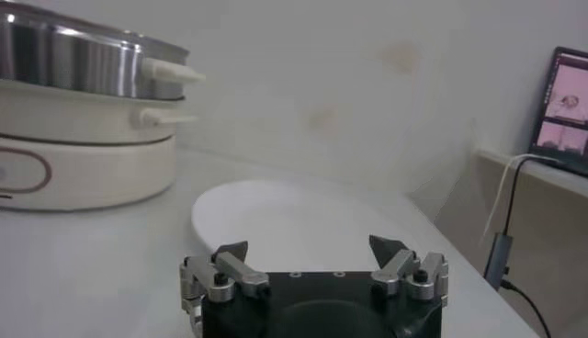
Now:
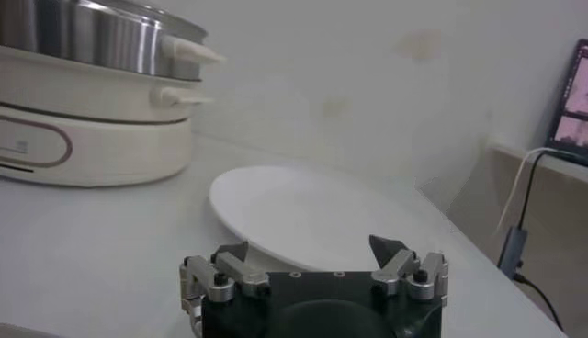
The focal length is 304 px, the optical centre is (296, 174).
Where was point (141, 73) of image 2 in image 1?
[121, 96]
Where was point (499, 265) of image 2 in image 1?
[485, 275]
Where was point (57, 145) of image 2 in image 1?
[36, 170]
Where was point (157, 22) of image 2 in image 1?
[137, 45]
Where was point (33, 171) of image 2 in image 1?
[12, 197]
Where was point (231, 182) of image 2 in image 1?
[215, 199]
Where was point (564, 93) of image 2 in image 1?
[544, 99]
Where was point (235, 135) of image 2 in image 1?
[223, 149]
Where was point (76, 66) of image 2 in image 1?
[55, 92]
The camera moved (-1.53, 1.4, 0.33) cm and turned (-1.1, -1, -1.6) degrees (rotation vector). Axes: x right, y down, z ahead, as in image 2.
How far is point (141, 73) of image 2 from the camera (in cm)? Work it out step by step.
In image 1: (121, 96)
Lens distortion: small
Without the rotation = (121, 96) rotated by (1.1, 1, 1.6) degrees = (129, 86)
Parallax in y = 86 - 73 = 13 px
Pixels from centre = 86 - 174 = -88 px
Depth = (focal length * move down - pixels from centre * move ahead) / parallax = (304 * 1.4 - (-88) * 0.33) / 13 = (425.6 - (-29.04)) / 13 = 454.64 / 13 = 35.0 cm
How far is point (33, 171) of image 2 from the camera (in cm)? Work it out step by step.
In image 1: (12, 197)
Lens distortion: small
Without the rotation = (12, 197) rotated by (1.1, 1, 1.6) degrees = (22, 183)
Parallax in y = 183 - 171 = 12 px
Pixels from centre = 183 - 174 = 9 px
Depth = (focal length * move down - pixels from centre * move ahead) / parallax = (304 * 1.4 - 9 * 0.33) / 12 = (425.6 - 2.97) / 12 = 422.63 / 12 = 35.2 cm
